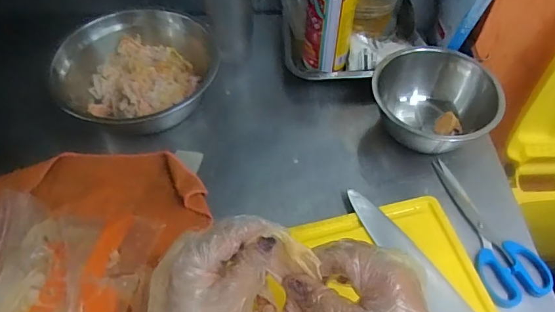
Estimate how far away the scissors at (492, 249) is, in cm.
55.4
